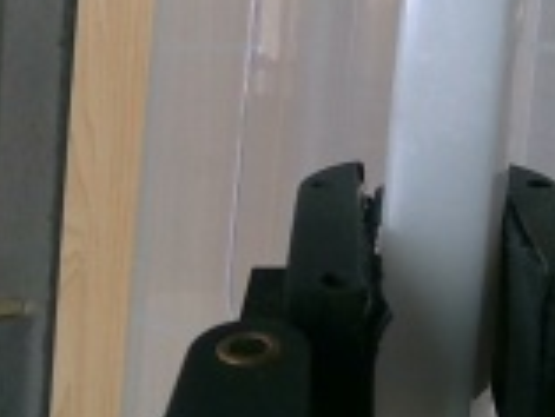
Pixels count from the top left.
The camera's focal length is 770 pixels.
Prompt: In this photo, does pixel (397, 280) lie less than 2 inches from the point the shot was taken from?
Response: no

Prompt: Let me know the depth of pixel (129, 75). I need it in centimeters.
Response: 45.6

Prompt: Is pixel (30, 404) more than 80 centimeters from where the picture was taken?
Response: yes

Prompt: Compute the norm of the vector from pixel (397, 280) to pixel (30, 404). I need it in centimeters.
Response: 155.5

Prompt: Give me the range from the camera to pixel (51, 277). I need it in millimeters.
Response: 1494

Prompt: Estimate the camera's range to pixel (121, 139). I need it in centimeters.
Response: 45.9

